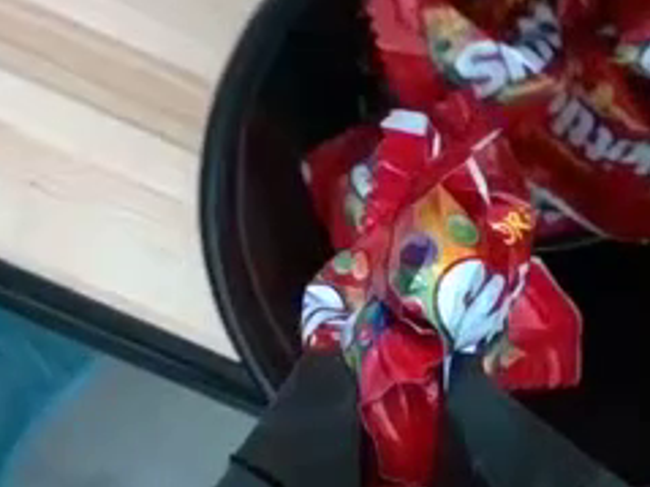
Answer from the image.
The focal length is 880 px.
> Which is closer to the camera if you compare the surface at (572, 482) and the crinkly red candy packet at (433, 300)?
the surface at (572, 482)
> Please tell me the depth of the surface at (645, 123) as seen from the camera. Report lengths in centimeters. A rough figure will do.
22 cm
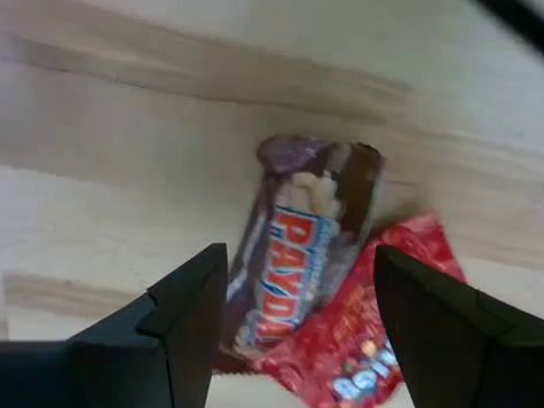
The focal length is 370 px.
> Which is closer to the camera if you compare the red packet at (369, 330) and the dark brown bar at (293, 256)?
the dark brown bar
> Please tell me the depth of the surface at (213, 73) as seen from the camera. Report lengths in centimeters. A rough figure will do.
12 cm
